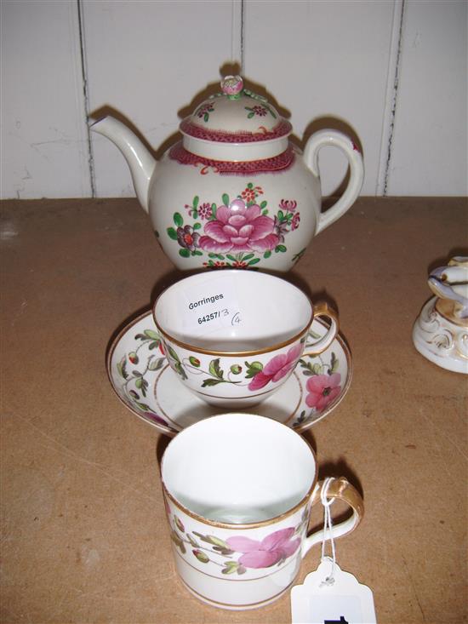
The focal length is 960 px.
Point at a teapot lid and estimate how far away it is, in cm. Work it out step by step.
Position in the image: (236, 117)
Edges: (185, 117), (290, 123)
Span in the image = sqrt((290 - 185)^2 + (123 - 117)^2) = 105 px
Real span: about 6.7 cm
Distance = focal length * real span / span in the image = 960 * 6.7 / 105 = 61.3 cm
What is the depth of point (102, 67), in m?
0.796
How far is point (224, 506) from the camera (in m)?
0.502
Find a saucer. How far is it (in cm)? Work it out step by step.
Position in the image: (185, 408)
Edges: (110, 377), (348, 387)
Span in the image = sqrt((348 - 110)^2 + (387 - 377)^2) = 238 px
Real span: about 14.4 cm
Distance = focal length * real span / span in the image = 960 * 14.4 / 238 = 58.1 cm
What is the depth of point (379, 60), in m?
0.804
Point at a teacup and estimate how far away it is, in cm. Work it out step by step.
Position in the image: (244, 507)
Edges: (244, 414), (244, 608)
Span in the image = 608 - 414 = 194 px
Real span: about 9.7 cm
Distance = focal length * real span / span in the image = 960 * 9.7 / 194 = 48.0 cm
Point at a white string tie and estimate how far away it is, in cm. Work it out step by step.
Position in the image: (328, 528)
Edges: (327, 477), (329, 584)
Span in the image = sqrt((329 - 327)^2 + (584 - 477)^2) = 107 px
Real span: about 5.4 cm
Distance = focal length * real span / span in the image = 960 * 5.4 / 107 = 48.4 cm
